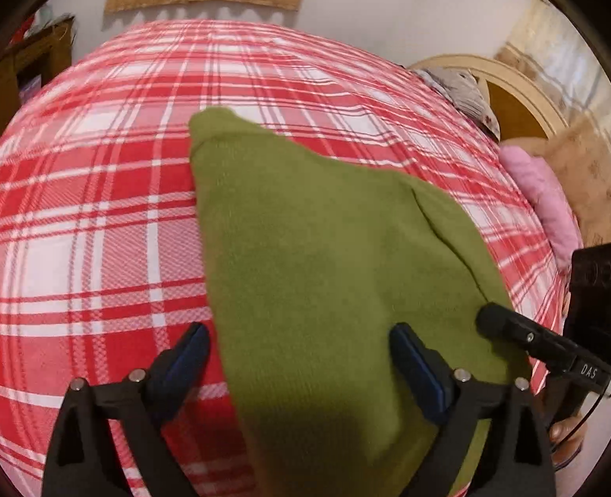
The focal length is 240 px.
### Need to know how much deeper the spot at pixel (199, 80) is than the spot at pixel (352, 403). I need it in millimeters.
About 147 mm

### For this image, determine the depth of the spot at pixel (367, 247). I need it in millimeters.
About 145 mm

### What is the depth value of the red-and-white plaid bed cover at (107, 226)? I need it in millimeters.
About 109 mm

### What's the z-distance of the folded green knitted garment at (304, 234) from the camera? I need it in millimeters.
About 118 mm

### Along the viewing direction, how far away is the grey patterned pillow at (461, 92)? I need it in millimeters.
About 865 mm

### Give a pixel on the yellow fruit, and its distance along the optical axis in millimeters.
Not in this picture

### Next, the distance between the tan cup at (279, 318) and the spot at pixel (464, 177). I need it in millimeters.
Not in view

